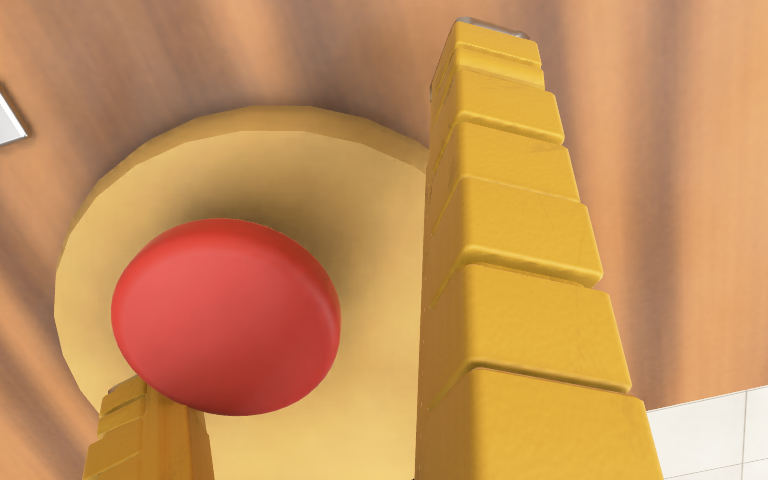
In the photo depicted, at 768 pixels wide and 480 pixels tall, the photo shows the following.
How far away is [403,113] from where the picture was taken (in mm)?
133

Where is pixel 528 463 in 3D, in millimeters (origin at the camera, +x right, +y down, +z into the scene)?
(12, 18, 40)

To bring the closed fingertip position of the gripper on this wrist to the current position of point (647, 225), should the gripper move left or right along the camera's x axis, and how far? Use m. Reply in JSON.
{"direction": "right", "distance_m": 0.076}

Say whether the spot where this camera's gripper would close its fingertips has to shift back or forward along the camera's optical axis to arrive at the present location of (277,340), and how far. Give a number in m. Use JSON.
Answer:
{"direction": "back", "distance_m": 0.026}

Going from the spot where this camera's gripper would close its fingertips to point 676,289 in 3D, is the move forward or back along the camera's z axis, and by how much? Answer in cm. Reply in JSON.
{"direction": "forward", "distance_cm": 2.1}

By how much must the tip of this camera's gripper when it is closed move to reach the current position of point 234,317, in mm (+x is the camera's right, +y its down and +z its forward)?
(-35, -6, -29)

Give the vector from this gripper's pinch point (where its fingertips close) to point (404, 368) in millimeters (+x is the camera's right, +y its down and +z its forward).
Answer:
(4, 17, 15)

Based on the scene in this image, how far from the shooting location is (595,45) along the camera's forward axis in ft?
0.413

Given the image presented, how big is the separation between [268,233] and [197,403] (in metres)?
0.048

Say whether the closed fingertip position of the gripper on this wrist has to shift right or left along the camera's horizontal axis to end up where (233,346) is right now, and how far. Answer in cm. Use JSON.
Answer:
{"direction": "left", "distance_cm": 3.6}

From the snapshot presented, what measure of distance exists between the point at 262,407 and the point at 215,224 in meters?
0.047

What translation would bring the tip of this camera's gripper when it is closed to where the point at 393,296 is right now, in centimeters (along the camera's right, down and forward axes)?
(0.1, -0.7, 0.3)

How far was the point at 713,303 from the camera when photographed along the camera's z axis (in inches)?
6.42

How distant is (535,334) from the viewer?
0.049 meters

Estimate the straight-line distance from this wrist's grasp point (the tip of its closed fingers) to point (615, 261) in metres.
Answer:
0.073

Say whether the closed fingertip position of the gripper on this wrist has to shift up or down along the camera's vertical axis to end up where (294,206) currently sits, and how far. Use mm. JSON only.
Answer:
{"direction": "up", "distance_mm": 31}

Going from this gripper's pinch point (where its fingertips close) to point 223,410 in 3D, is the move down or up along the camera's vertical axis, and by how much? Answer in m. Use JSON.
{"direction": "down", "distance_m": 0.019}

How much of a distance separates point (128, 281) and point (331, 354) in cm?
4.7

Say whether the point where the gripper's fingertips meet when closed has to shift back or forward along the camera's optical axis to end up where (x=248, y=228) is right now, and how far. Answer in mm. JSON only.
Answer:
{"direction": "back", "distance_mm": 32}

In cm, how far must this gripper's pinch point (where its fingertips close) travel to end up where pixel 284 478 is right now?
8.2
